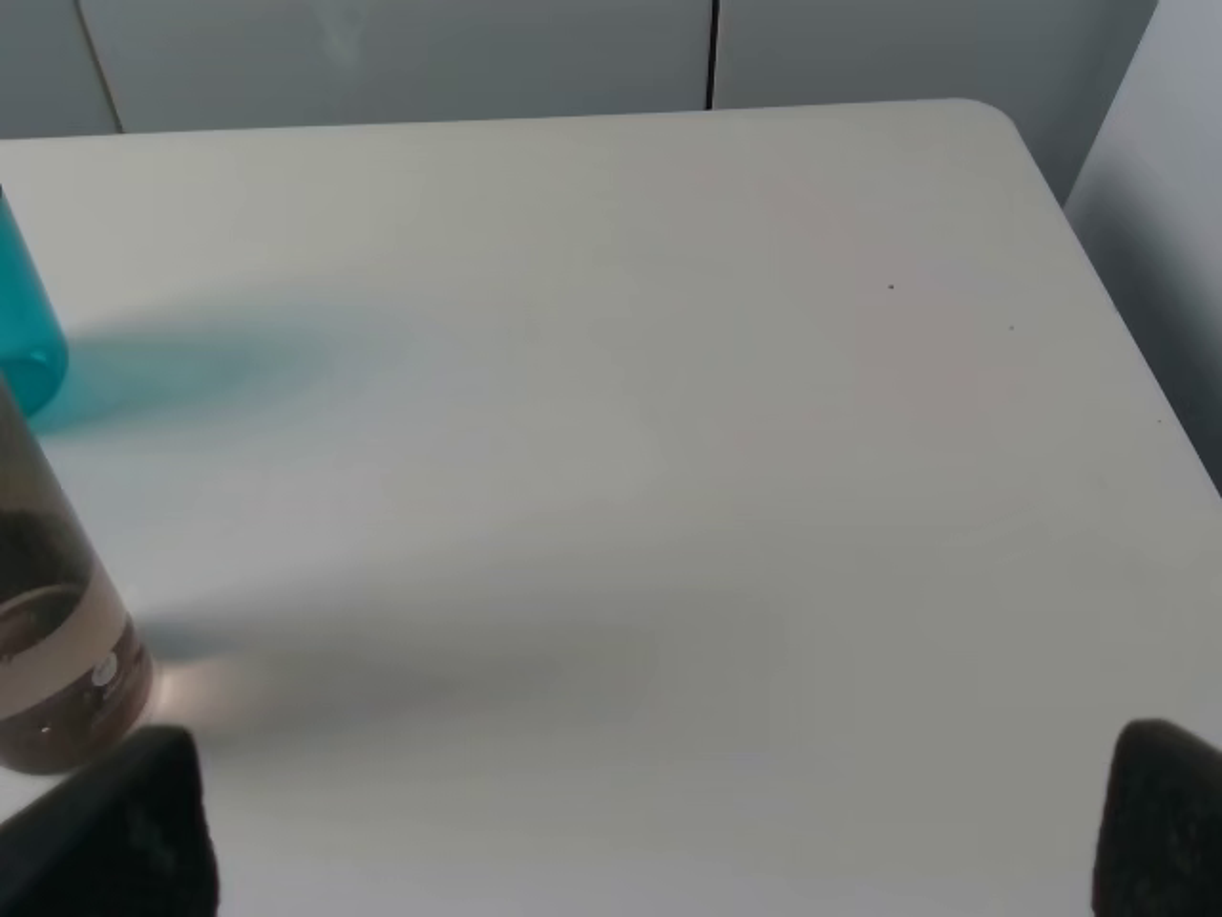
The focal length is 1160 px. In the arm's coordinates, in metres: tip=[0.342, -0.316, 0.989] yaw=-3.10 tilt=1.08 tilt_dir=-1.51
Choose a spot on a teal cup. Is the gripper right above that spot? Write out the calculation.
Teal cup: pixel (25, 325)
Going straight down, the gripper lands: below the image
Error right in the image ≈ -0.240 m
Error up in the image ≈ 0.301 m
Image right, in the arm's axes = (cos(yaw), sin(yaw)) = (cos(-3.10), sin(-3.10)) = (-0.999, -0.042)
Image up, in the arm's axes = (-sin(yaw), cos(yaw)) = (0.042, -0.999)
Move = error right × image right + error up × image up = -0.240 × (-0.999, -0.042) + 0.301 × (0.042, -0.999) = (0.252, -0.291) m
Goal = tip + move = (0.342, -0.316) + (0.252, -0.291) = (0.594, -0.607) m
Distance to move = √(0.252² + (-0.291)²) = 0.385 m
Lined up (within 0.02 m)? 0.385 ≥ 0.02, so no
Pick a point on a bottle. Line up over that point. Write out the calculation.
Bottle: pixel (48, 629)
Going straight down, the gripper lands: below the image
Error right in the image ≈ -0.164 m
Error up in the image ≈ 0.128 m
Image right, in the arm's axes = (cos(yaw), sin(yaw)) = (cos(-3.10), sin(-3.10)) = (-0.999, -0.042)
Image up, in the arm's axes = (-sin(yaw), cos(yaw)) = (0.042, -0.999)
Move = error right × image right + error up × image up = -0.164 × (-0.999, -0.042) + 0.128 × (0.042, -0.999) = (0.169, -0.121) m
Goal = tip + move = (0.342, -0.316) + (0.169, -0.121) = (0.511, -0.437) m
Distance to move = √(0.169² + (-0.121)²) = 0.208 m
Lined up before moving (within 0.02 m)? 0.208 ≥ 0.02, so no
